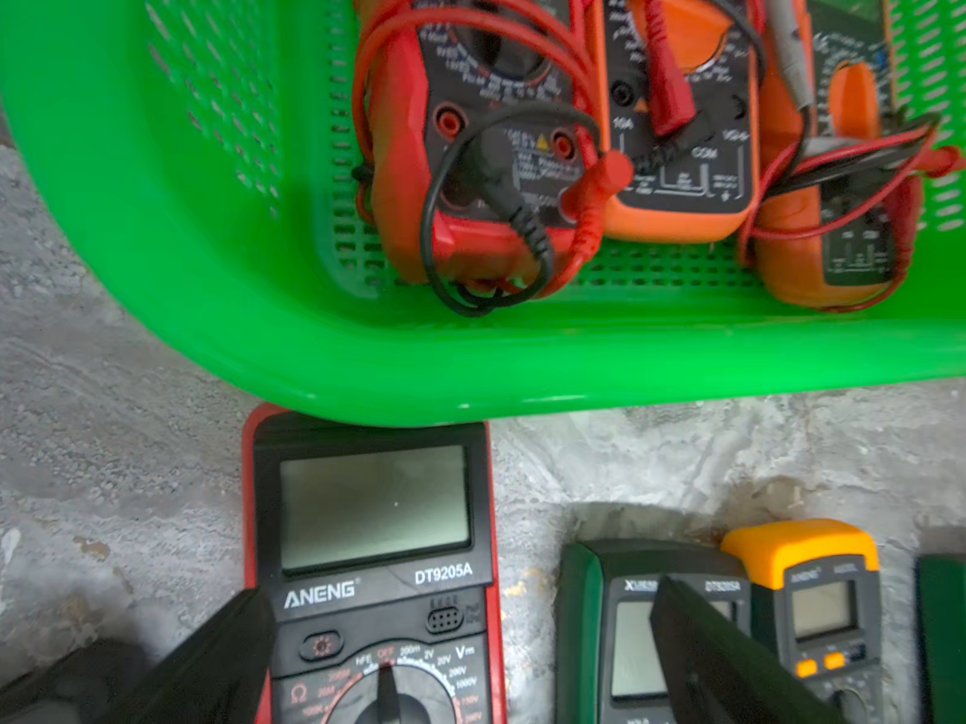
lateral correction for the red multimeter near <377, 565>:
left
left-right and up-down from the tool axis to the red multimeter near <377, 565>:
left: 0.028 meters and down: 0.025 meters
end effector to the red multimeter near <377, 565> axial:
0.029 meters
